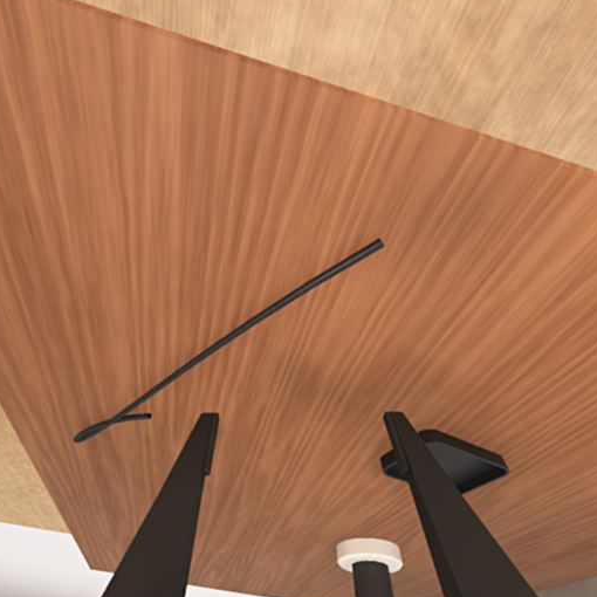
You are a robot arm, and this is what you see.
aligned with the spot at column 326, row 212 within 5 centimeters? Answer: no
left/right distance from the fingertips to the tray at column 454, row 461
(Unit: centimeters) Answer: right: 15.3
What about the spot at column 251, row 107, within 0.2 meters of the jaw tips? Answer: yes
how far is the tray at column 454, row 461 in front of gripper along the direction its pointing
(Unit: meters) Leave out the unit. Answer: 0.058
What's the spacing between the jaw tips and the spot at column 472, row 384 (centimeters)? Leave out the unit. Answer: 15.5
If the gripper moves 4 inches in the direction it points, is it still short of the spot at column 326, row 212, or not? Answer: no
